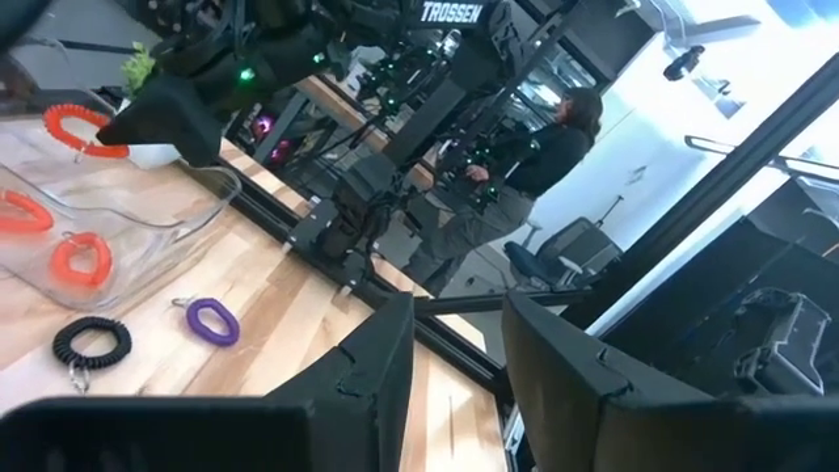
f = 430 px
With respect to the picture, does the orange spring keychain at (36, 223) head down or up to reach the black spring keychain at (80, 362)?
Down.

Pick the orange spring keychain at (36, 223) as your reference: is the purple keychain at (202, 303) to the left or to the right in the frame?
Right.

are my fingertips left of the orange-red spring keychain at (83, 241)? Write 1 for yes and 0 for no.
0

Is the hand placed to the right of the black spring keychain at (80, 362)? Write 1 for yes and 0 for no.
1

